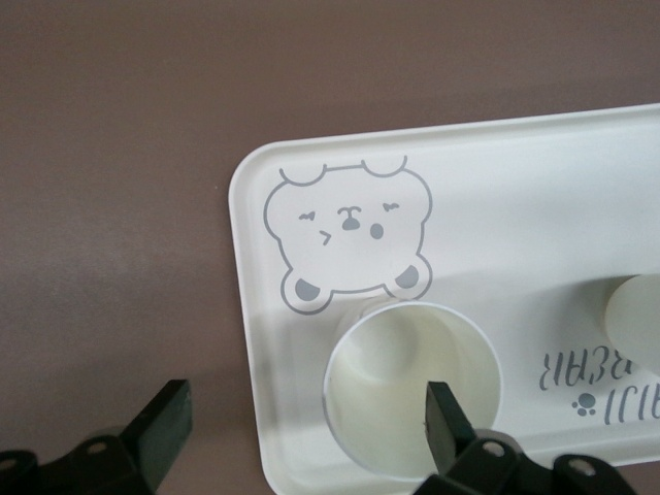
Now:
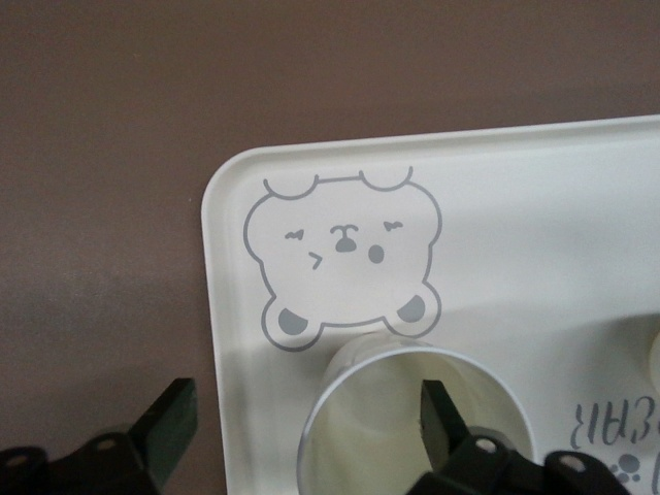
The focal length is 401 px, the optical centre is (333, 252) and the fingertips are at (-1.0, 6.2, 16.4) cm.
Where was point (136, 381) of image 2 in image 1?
[176, 342]
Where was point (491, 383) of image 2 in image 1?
[474, 337]
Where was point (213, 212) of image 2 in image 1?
[239, 198]
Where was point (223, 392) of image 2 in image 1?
[251, 348]
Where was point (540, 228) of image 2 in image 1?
[517, 207]
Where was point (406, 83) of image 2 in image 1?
[402, 82]
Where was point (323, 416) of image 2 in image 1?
[334, 368]
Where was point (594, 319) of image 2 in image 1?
[561, 282]
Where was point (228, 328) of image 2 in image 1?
[253, 296]
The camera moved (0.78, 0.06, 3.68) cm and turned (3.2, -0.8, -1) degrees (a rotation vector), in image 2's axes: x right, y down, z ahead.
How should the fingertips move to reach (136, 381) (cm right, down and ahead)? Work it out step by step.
In image 1: (176, 342)
Lens distortion: small
Corrected for the turn = (176, 342) rotated by (-3.2, 0.8, 1) degrees = (179, 363)
Shift in x = 179 − 136 = 43 px
Pixels from centre = 179 − 333 = -154 px
Depth = (focal length × move right − pixels from centre × move ahead) ÷ shift = (401 × 0.78 − (-154) × 3.68) ÷ 43 = (312.78 − (-566.72)) ÷ 43 = 879.5 ÷ 43 = 20.5 cm
Right of the camera ≈ -10.2 cm
Down from the camera ≈ 6.7 cm
From the fingertips = (right, down, depth) − fingertips = (-10.2, 6.7, 20.5) − (-1.0, 6.2, 16.4) = (-9.2, 0.5, 4.1) cm
Is that point where the fingertips would close? no
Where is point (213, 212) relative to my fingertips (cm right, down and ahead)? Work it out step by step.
In image 1: (239, 198)
Lens distortion: small
Corrected for the turn = (239, 198) rotated by (-3.2, 0.8, 1) degrees = (246, 219)
Shift in x = 246 − 213 = 33 px
Pixels from centre = 246 − 333 = -87 px
Depth = (focal length × move right − pixels from centre × move ahead) ÷ shift = (401 × 0.78 − (-87) × 3.68) ÷ 33 = (312.78 − (-320.16)) ÷ 33 = 632.94 ÷ 33 = 19.2 cm
Right of the camera = (x − centre x) × depth ÷ focal length = (213 − 333) × 19.2 ÷ 401 = -5.7 cm
Down from the camera = (y − centre y) × depth ÷ focal length = (212 − 252) × 19.2 ÷ 401 = -1.9 cm
From the fingertips = (right, down, depth) − fingertips = (-5.7, -1.9, 19.2) − (-1.0, 6.2, 16.4) = (-4.7, -8.1, 2.8) cm
Is that point where the fingertips would close? no
